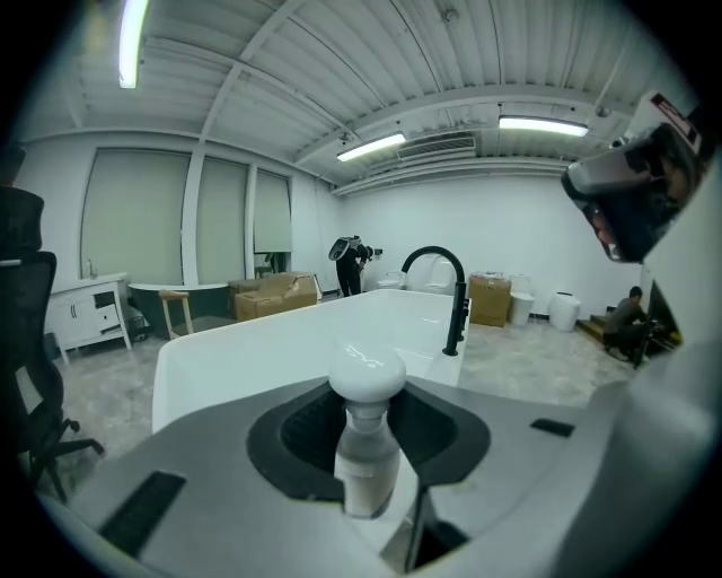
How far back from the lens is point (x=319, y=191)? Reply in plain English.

The camera is 3.45 m from point (x=319, y=191).

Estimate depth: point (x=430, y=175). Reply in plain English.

It's roughly 2.78 m from the lens.

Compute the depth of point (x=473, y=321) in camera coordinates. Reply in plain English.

2.13 m.

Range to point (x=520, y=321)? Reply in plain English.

Somewhere near 1.87 m.

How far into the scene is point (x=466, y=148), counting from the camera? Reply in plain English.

Depth: 1.89 m.

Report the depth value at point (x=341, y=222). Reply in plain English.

Its depth is about 4.10 m.

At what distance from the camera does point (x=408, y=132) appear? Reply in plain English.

Somewhere near 2.03 m.

